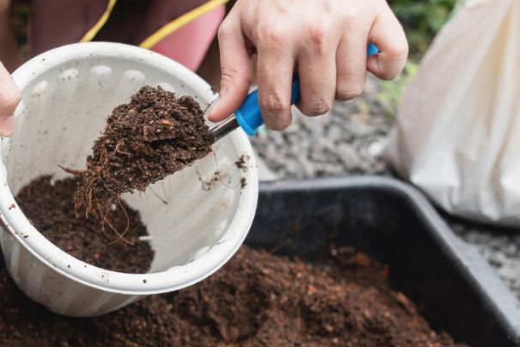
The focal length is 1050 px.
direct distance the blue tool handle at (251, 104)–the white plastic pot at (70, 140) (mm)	166
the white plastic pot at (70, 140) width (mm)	182
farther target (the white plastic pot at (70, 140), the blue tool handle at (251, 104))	white plastic pot
